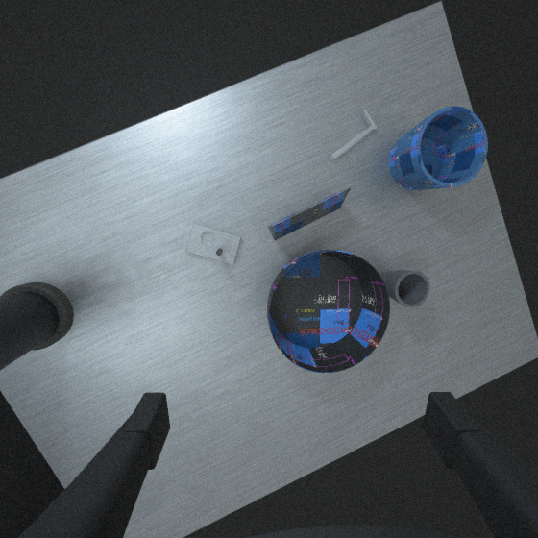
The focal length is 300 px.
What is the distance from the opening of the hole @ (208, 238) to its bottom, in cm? 0.4
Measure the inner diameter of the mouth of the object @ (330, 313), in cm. 16.4
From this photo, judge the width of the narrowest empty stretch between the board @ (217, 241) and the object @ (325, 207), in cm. 4.2
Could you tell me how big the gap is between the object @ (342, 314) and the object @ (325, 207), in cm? 3.8
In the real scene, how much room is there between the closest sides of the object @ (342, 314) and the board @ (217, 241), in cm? 6.3
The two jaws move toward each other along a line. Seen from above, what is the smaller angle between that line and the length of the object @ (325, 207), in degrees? 26
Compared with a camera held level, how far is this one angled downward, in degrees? 80
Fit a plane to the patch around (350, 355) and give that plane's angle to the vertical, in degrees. 5
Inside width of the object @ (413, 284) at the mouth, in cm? 4.2
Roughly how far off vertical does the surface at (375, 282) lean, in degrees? 5
